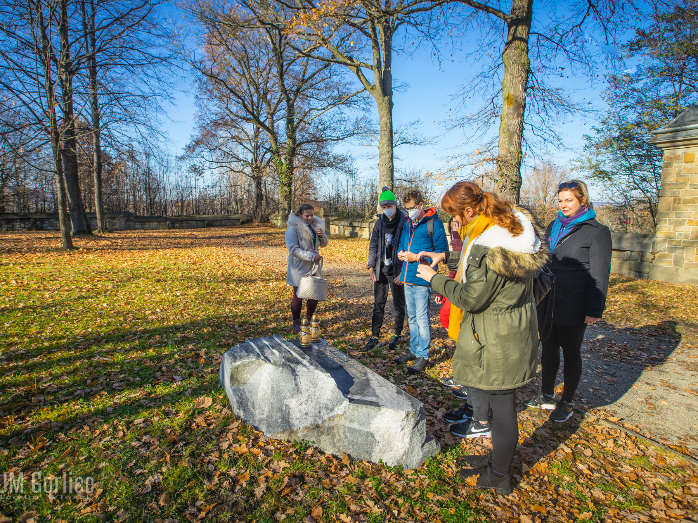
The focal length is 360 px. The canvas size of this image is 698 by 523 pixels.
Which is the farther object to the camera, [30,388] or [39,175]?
[39,175]

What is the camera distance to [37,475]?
249 centimetres

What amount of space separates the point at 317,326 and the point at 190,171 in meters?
27.3

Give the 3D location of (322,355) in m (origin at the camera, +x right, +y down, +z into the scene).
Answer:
(-0.26, 0.92, 3.52)

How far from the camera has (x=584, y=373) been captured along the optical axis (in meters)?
4.47

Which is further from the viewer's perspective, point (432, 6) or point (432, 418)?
point (432, 6)

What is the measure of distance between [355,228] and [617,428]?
15.2 m

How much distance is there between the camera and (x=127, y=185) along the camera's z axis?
27.5 meters

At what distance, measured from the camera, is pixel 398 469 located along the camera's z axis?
2710 millimetres

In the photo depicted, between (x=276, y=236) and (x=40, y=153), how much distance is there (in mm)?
10376

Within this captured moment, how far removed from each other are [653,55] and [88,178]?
36.1 meters

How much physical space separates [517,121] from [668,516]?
7695mm

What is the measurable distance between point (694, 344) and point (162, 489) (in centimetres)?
704

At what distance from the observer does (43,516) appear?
219cm

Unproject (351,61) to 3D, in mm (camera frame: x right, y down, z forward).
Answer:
(75, -7104, 12907)

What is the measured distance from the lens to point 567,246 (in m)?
3.19

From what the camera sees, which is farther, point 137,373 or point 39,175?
point 39,175

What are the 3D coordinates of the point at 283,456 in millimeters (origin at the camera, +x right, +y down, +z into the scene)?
(-515, 1524, 2816)

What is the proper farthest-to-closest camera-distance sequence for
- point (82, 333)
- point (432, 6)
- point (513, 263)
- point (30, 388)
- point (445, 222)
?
point (445, 222), point (432, 6), point (82, 333), point (30, 388), point (513, 263)

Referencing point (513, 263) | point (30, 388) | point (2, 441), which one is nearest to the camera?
point (513, 263)

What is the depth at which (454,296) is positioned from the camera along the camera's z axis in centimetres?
228

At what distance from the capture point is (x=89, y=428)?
9.90ft

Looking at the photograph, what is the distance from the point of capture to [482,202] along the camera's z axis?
7.49 feet
